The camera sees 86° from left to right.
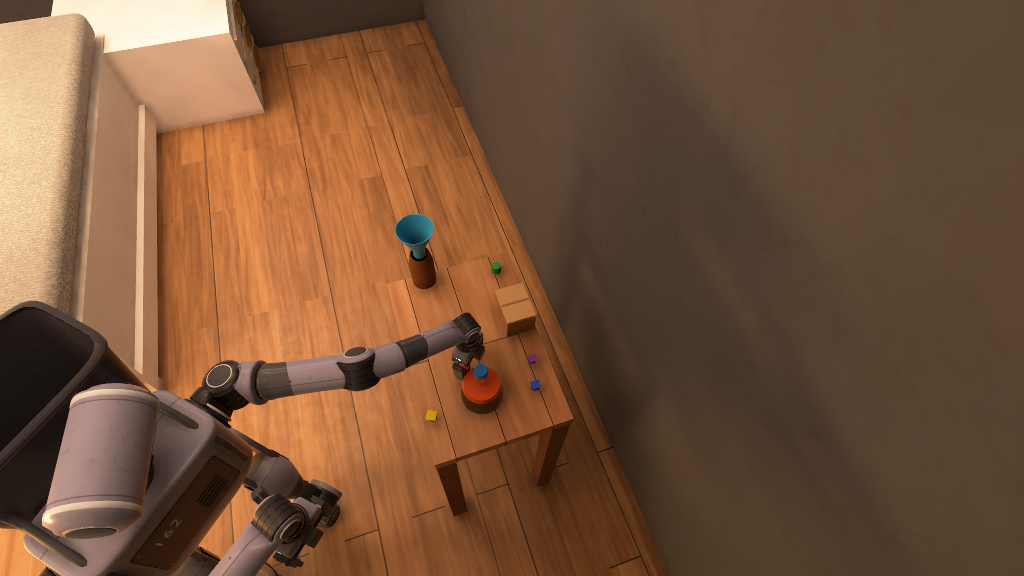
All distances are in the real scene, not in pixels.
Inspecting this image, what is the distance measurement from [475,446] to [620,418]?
79.2 cm

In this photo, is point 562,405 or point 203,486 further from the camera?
point 562,405

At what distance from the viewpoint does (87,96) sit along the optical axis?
96.82 inches

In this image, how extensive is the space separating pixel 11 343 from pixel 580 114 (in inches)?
58.57

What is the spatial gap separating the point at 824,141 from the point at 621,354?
3.809 ft

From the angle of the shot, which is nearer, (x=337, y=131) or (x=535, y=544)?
(x=535, y=544)

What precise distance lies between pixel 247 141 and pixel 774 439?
3.110 meters

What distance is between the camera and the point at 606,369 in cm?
209.0

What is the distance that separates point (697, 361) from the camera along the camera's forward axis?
1.388 meters

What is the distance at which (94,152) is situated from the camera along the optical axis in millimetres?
2362

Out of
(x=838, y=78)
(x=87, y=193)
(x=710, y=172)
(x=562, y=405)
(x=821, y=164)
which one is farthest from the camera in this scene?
(x=87, y=193)

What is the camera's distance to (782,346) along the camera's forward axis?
1.051 meters

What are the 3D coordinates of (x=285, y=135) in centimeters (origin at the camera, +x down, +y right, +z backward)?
(-88.8, -131.8, -319.3)

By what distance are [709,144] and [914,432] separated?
0.613 metres

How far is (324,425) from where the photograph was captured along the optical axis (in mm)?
2293

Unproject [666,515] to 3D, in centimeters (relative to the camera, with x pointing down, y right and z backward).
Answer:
(78.4, 53.3, -189.1)

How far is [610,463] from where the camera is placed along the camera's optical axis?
2.241 metres

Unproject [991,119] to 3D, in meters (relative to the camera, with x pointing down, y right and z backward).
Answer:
(-0.185, 0.527, -0.603)

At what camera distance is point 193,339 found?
248.7 centimetres

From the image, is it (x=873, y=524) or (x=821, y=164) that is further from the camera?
(x=873, y=524)

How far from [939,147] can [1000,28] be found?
0.450 feet

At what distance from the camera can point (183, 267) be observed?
2691mm

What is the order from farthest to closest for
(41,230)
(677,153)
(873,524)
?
(41,230) > (677,153) > (873,524)
